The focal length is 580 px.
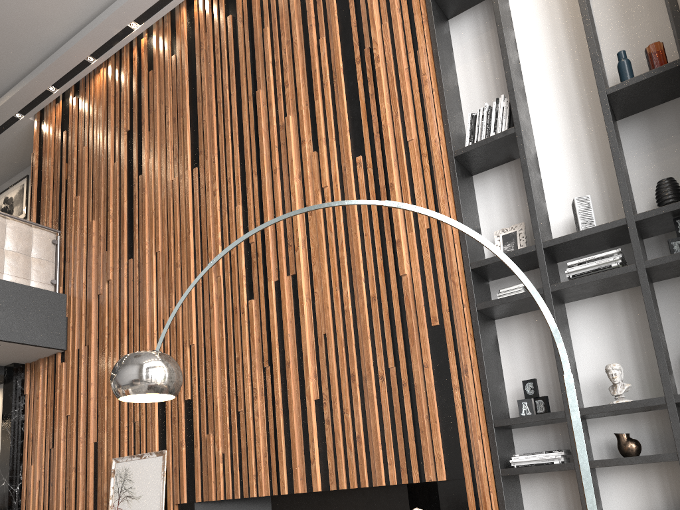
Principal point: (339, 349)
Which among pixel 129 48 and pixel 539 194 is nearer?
pixel 539 194

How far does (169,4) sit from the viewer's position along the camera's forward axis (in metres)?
5.69

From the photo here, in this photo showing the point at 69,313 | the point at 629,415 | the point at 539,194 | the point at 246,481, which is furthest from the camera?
the point at 69,313

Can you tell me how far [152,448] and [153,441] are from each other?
0.07 meters

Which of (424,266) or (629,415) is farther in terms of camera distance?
(424,266)

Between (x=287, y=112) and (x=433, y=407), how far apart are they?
2715 millimetres

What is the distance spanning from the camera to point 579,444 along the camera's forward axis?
233cm

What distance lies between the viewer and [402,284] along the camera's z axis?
3.87 metres

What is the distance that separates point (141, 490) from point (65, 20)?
4867 millimetres

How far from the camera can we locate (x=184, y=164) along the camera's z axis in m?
5.36

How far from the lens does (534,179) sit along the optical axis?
3.73 metres

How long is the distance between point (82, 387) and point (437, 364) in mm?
3795

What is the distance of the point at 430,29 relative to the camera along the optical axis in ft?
13.8

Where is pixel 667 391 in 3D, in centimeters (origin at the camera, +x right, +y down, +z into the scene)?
(171, 22, 304)

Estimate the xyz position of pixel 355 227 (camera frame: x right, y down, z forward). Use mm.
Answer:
(110, -864, 4112)

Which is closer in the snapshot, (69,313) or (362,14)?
(362,14)

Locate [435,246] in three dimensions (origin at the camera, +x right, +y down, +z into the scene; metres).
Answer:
(0.62, -0.66, 3.74)

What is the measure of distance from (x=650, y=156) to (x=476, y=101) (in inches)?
52.2

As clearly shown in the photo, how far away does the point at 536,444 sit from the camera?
370cm

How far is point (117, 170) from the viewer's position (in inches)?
234

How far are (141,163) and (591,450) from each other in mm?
4821

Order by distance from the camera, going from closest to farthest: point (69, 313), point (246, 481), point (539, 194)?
point (539, 194) → point (246, 481) → point (69, 313)

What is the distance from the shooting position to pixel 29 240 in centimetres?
600
